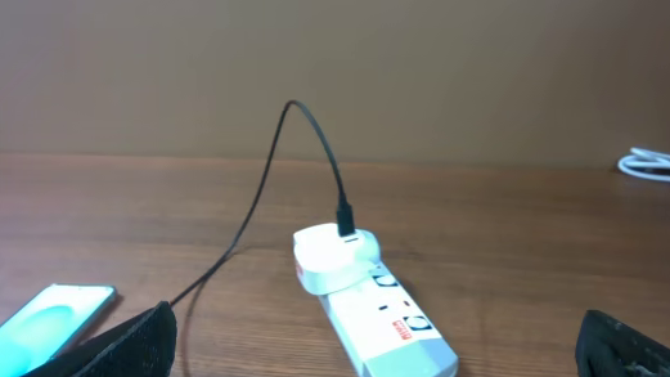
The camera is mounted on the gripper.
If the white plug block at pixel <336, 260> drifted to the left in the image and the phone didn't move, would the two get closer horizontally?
yes
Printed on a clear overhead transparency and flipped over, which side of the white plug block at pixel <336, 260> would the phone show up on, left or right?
right
